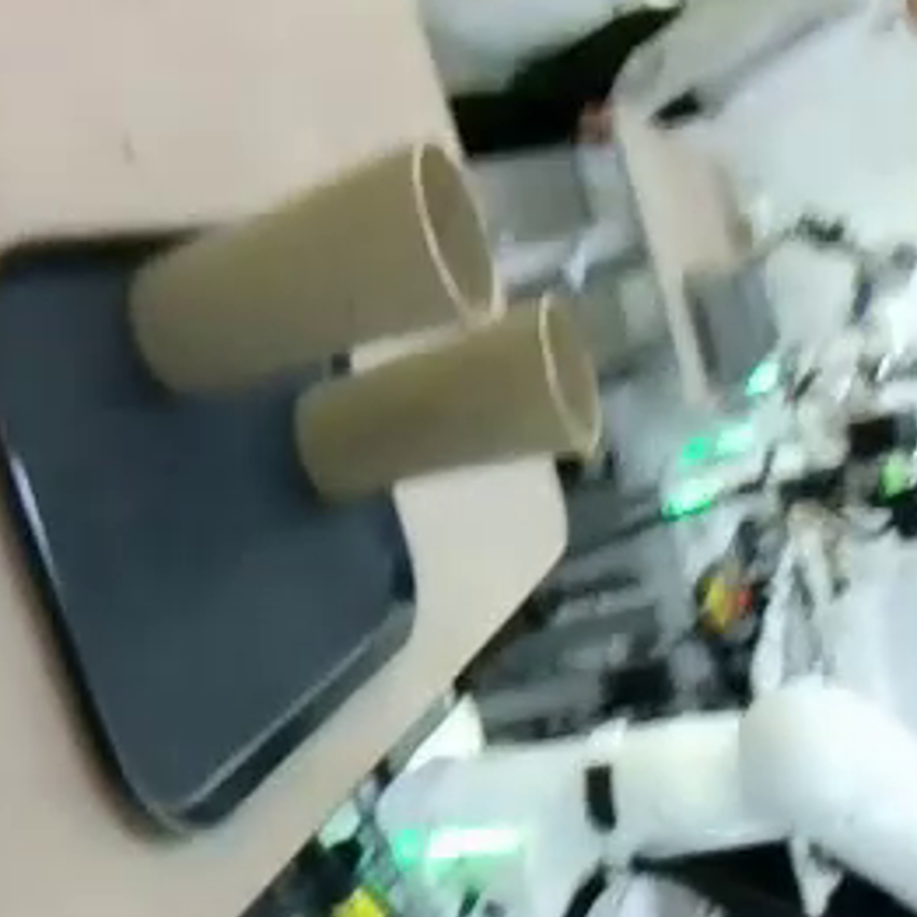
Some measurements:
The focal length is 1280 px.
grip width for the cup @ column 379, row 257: 7.2 cm
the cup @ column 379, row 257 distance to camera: 52.8 cm
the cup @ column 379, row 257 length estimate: 17.1 cm
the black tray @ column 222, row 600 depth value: 60.7 cm
